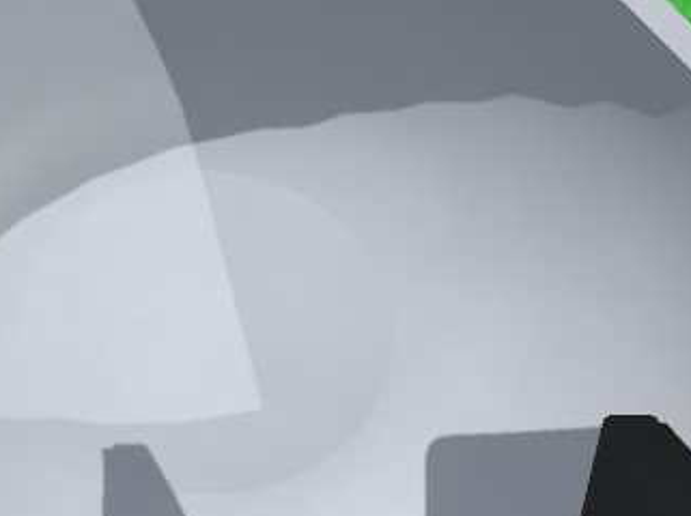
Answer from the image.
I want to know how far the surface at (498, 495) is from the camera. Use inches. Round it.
6 inches
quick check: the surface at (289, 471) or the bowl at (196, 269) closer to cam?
the bowl at (196, 269)
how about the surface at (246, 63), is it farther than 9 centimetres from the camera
yes
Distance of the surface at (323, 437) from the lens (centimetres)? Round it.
16 centimetres
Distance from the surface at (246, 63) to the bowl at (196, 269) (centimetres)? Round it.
4 centimetres
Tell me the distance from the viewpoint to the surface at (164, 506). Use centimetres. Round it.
16 centimetres
